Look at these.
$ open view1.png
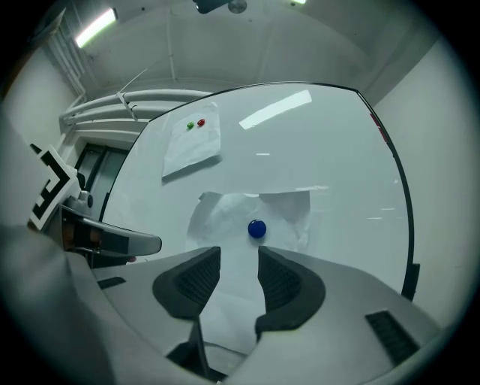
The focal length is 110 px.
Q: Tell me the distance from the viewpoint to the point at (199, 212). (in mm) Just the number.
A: 224
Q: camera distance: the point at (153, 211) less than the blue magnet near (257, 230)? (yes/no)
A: no
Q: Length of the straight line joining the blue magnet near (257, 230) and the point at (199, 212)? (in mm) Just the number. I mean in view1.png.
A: 124
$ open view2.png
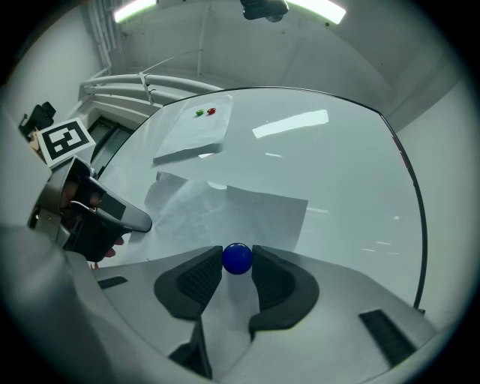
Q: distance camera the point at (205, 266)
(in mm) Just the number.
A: 72
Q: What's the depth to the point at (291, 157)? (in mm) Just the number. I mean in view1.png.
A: 210
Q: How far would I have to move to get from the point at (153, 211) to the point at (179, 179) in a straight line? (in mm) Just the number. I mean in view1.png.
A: 120
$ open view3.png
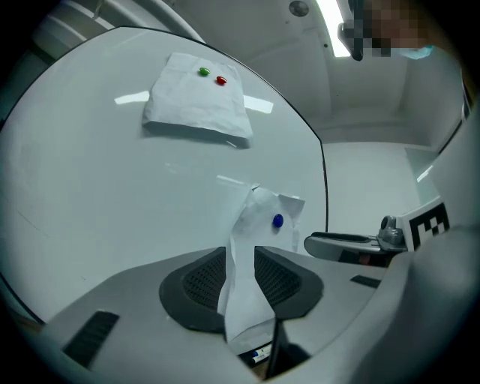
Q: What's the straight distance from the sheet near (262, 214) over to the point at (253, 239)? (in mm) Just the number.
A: 51
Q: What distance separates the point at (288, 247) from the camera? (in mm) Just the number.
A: 242
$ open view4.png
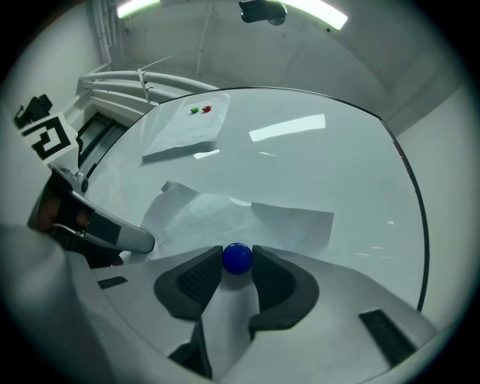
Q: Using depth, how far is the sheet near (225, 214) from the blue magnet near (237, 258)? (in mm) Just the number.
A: 49
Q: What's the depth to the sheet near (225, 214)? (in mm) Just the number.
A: 125
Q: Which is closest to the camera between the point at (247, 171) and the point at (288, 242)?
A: point at (288, 242)
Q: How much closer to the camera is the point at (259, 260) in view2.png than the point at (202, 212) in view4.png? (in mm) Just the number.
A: 41
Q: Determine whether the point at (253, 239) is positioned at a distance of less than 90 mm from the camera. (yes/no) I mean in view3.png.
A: no
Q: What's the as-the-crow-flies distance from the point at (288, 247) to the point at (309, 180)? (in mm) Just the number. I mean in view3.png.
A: 245
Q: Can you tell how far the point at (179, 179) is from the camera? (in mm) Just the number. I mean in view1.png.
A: 278
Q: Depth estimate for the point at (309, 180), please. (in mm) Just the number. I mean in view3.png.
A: 361
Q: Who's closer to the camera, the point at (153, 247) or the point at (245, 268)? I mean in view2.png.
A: point at (245, 268)
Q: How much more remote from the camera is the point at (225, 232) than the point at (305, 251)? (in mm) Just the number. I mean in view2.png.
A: 30
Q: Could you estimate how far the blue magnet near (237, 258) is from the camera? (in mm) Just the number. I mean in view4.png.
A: 96
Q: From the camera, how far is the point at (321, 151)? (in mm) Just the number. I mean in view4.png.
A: 154
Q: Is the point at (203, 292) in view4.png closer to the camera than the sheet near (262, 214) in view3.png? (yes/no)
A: yes
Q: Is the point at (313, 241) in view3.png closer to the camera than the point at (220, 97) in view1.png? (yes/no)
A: yes
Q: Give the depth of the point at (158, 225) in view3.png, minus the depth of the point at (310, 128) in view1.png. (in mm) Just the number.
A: -98
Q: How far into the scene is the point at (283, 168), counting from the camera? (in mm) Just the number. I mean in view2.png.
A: 164
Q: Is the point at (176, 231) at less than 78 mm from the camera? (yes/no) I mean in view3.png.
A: no
